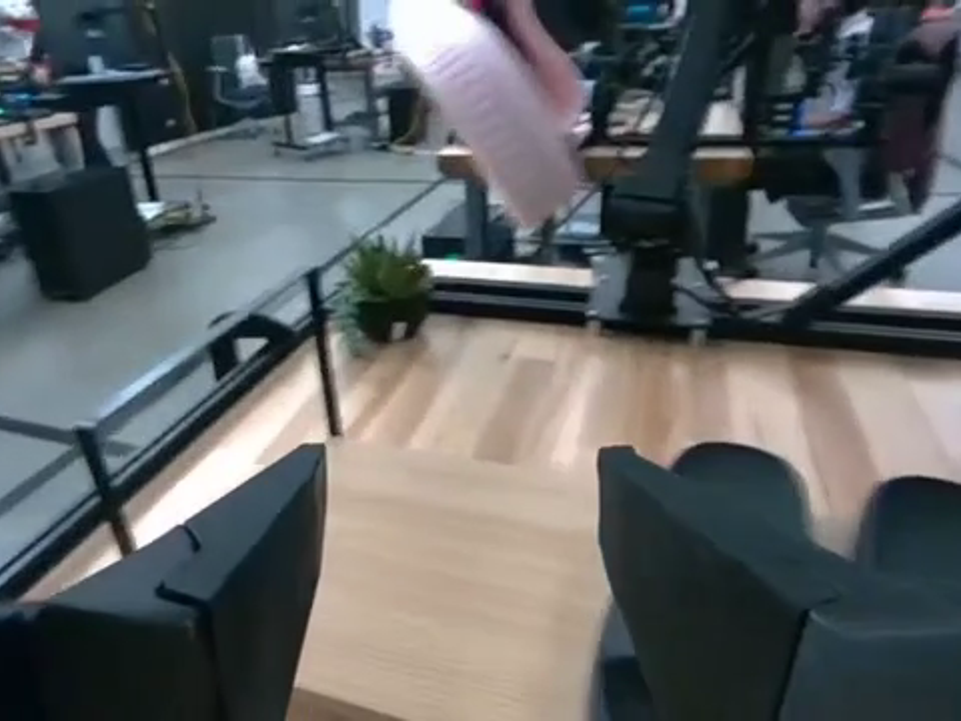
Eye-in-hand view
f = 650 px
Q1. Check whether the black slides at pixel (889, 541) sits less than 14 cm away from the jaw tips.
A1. No.

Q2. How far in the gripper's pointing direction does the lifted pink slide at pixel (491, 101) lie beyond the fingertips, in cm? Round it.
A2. About 14 cm along the axis.

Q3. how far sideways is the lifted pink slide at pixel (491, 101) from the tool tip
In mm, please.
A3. From here, 16 mm to the right.

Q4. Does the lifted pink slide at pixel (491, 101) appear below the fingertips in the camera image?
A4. No.

